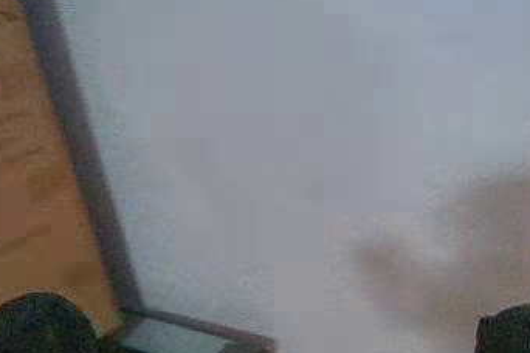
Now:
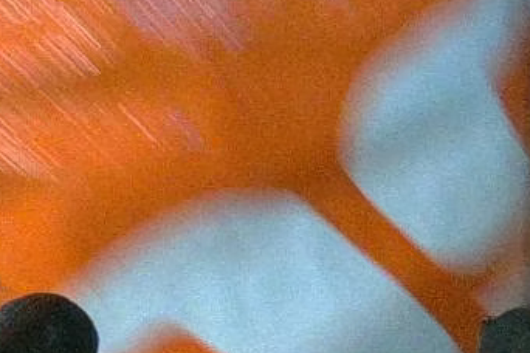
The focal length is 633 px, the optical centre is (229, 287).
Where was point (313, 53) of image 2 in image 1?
out of view
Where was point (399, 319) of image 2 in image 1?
out of view
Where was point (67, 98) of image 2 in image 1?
out of view
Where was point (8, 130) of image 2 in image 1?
out of view
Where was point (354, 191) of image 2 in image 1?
out of view
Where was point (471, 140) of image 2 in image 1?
out of view
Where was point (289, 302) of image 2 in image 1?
out of view
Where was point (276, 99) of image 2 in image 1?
out of view
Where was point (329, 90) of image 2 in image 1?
out of view
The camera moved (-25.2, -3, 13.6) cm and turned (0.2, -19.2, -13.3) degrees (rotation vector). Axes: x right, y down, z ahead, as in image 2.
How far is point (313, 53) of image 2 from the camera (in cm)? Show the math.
In image 1: out of view, so can't triangulate
Depth by eye ≈ 22.9 cm
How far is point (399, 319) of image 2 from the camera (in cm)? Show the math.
In image 1: out of view, so can't triangulate
Depth by eye ≈ 30.9 cm
